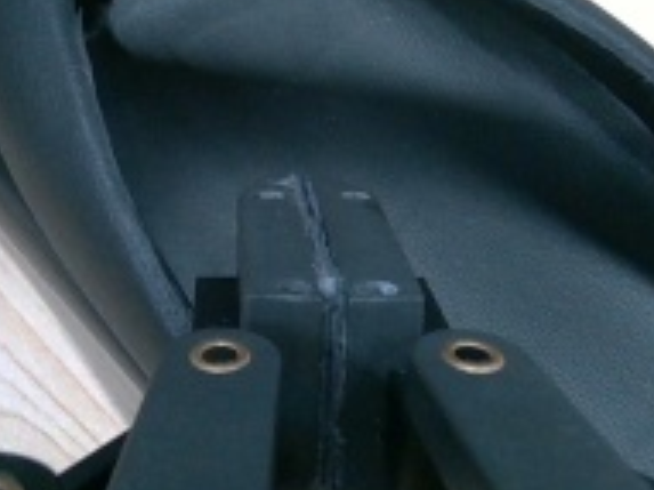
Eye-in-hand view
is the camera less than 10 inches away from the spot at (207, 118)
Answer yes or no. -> yes
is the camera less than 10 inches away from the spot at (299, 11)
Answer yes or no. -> yes
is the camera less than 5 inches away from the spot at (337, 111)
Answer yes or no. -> no
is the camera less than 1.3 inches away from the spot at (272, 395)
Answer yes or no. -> no
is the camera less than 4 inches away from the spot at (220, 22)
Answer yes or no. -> no
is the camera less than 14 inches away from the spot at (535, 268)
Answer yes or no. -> yes
